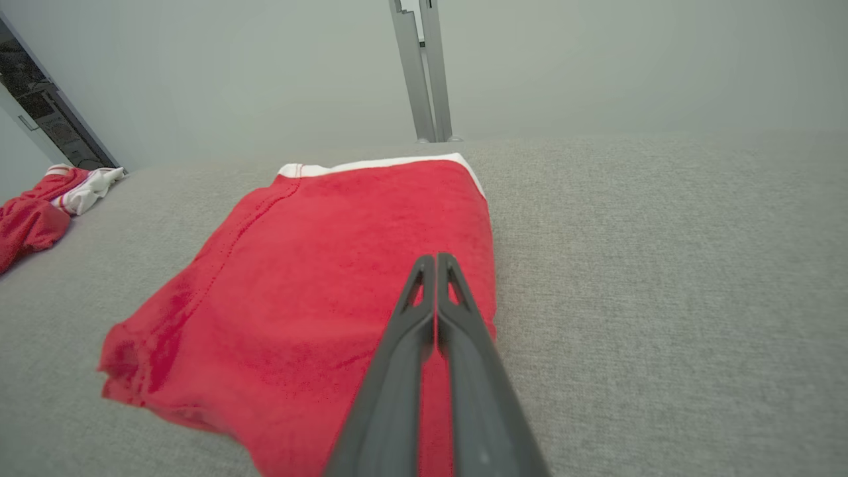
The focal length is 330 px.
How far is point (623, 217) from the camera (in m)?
0.220
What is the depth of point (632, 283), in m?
0.179
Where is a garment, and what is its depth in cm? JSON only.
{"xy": [236, 355], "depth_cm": 12.6}
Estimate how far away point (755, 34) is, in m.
0.450
